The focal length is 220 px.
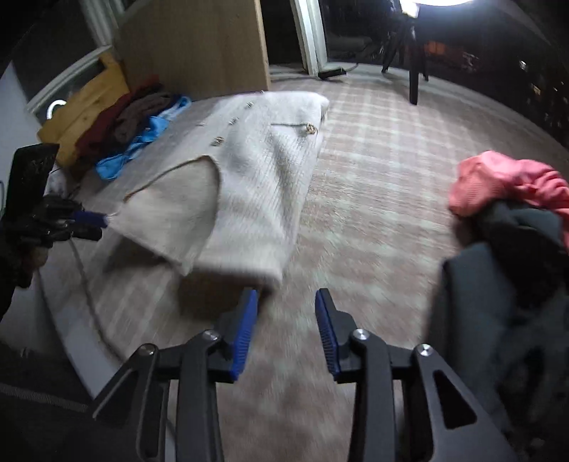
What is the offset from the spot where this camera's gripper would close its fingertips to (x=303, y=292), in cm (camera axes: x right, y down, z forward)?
(1.4, 0.8, 4.1)

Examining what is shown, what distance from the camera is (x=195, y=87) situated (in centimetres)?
46.0

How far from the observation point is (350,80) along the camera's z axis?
1.267 ft

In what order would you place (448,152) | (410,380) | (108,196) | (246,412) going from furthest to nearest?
(108,196)
(448,152)
(246,412)
(410,380)

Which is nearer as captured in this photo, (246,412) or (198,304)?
(246,412)

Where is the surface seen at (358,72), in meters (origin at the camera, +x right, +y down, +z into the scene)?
(0.182, -0.403, 0.404)

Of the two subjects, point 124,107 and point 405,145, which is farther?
point 124,107

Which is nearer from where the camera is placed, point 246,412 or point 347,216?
point 246,412

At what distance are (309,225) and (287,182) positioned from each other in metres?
0.04

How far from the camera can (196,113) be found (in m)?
0.45

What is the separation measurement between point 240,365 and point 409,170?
0.25m

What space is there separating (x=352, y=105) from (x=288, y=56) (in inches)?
12.83

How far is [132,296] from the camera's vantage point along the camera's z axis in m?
0.20

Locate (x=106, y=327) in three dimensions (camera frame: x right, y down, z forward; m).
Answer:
(-0.220, 0.113, 0.186)

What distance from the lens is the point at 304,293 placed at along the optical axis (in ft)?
0.56

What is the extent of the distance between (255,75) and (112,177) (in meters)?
0.41

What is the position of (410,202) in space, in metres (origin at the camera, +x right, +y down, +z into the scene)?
(0.126, -0.034, 0.192)

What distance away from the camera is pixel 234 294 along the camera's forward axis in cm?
18.0

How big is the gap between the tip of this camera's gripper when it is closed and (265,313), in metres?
0.05

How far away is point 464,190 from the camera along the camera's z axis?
15.5 cm

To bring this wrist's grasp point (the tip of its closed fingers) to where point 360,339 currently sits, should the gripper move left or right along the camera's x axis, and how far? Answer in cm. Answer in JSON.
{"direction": "right", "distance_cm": 2.7}

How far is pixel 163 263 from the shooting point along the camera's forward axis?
215 millimetres

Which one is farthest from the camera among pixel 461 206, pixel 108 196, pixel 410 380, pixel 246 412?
pixel 108 196

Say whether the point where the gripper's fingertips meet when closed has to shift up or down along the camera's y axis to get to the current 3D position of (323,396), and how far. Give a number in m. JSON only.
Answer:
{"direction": "down", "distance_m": 0.076}

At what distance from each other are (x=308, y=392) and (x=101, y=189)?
1.862ft

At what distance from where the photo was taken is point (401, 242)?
17.3 centimetres

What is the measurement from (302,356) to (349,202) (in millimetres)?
146
